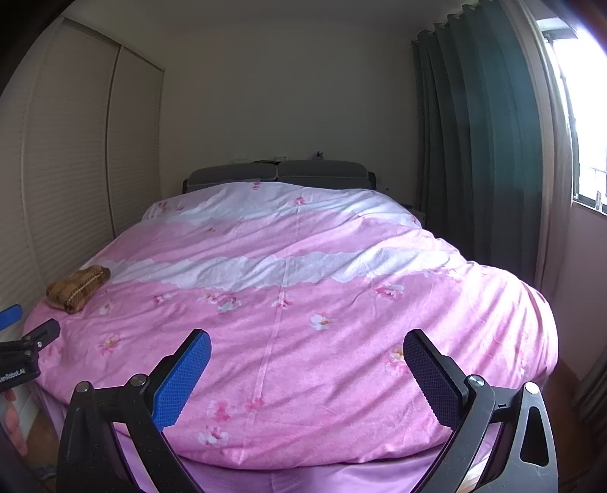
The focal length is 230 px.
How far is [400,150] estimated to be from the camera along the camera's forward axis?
2.34 m

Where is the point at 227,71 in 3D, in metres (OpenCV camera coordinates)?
(-0.897, -2.090, 1.859)

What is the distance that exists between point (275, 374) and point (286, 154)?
233.4 cm

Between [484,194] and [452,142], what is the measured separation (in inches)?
26.21

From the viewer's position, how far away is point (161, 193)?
2266 mm

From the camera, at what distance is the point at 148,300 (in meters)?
0.53

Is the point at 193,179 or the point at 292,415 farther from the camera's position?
the point at 193,179

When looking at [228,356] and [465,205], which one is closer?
[228,356]

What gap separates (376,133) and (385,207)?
1.74 metres

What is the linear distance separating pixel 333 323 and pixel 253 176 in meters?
1.92

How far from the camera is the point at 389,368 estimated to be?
355 millimetres

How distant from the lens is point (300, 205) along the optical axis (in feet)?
3.26

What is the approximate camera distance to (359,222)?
0.87 metres

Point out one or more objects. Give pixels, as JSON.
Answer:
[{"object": "bright window", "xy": [584, 114]}]

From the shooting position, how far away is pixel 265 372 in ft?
1.17

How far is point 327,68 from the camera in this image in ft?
6.40

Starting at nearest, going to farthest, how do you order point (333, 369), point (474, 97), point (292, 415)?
1. point (292, 415)
2. point (333, 369)
3. point (474, 97)

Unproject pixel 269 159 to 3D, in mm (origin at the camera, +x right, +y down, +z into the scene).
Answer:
(-402, -1049, 2289)
